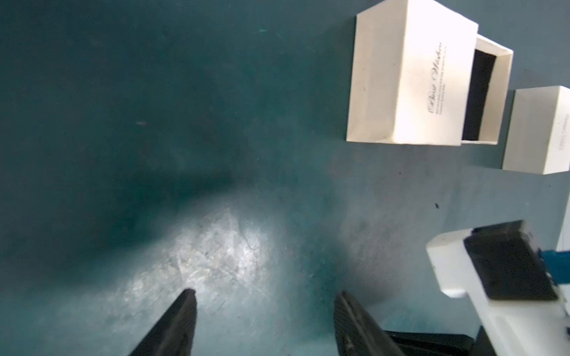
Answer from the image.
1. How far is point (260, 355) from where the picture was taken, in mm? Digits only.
157
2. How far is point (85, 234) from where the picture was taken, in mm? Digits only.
95
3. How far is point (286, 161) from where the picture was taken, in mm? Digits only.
143
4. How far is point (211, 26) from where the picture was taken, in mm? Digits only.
108
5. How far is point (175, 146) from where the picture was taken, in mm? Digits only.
109
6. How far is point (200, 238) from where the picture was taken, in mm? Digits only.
122
